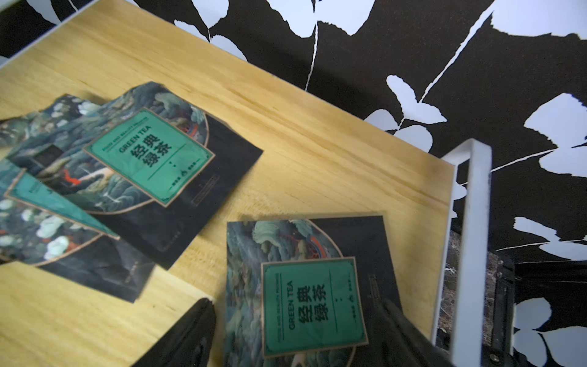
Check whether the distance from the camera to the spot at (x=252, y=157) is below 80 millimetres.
No.
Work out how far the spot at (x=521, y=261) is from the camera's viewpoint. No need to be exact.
513 millimetres.
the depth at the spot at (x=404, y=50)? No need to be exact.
297 millimetres.
